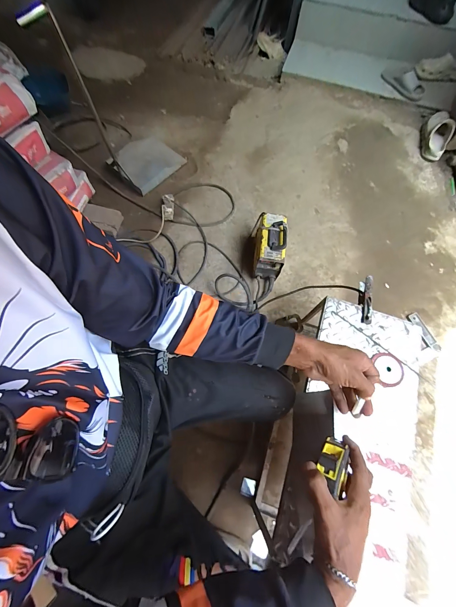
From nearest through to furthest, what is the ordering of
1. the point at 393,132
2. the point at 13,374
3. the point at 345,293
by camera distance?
the point at 13,374
the point at 345,293
the point at 393,132

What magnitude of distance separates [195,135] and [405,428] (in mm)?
1450

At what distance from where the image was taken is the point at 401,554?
0.597 metres

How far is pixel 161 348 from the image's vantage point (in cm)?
41.7

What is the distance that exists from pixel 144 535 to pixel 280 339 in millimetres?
364

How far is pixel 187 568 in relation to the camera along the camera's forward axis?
1.317 feet

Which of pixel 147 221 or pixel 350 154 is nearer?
pixel 147 221

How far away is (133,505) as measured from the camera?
16.69 inches

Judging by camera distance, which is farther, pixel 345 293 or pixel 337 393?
pixel 345 293

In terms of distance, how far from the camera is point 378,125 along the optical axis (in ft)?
4.925

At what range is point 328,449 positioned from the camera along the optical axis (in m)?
0.390

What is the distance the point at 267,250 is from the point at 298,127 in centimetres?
86.4

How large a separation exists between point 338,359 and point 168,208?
1042 millimetres

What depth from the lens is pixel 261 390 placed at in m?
0.524

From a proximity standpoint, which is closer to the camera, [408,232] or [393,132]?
[408,232]

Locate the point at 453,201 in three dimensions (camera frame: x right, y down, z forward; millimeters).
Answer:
(1201, -542, 1400)

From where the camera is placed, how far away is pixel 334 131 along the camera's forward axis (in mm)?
1456

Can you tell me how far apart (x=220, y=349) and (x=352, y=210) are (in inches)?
47.81

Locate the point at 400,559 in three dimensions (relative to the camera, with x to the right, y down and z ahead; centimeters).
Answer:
(38.7, 57.7, 59.3)

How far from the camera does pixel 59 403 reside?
8.85 inches

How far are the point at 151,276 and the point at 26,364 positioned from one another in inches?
7.06

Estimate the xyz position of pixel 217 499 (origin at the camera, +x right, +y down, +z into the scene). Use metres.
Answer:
(-0.035, 0.645, 0.867)

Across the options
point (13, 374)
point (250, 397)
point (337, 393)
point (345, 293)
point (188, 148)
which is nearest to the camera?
point (13, 374)
